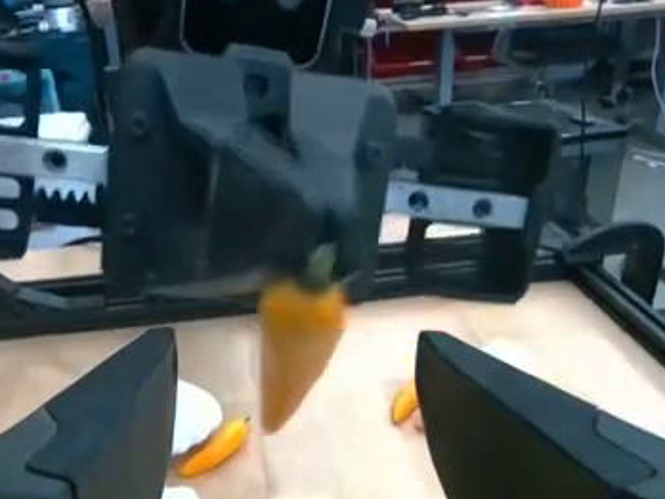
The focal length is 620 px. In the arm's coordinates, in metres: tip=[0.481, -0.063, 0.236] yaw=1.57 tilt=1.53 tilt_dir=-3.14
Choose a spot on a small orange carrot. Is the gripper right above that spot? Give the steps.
Small orange carrot: pixel (297, 345)
Spot straight below the gripper: (305, 354)
Error right in the picture ≈ -0.001 m
Error up in the picture ≈ 0.000 m
Picture right, in the arm's axes = (cos(yaw), sin(yaw)) = (cos(1.57), sin(1.57)) = (0.001, 1.000)
Picture up, in the arm's axes = (-sin(yaw), cos(yaw)) = (-1.000, 0.001)
Move = error right * picture right + error up * picture up = -0.001 * (0.001, 1.000) + 0.000 * (-1.000, 0.001) = (0.000, -0.001) m
New position = tip + move = (0.481, -0.063) + (0.000, -0.001) = (0.481, -0.064) m
Length of the move = sqrt(0.000^2 + (-0.001)^2) = 0.001 m
Lined up (within 0.02 m)? 0.001 < 0.02, so yes
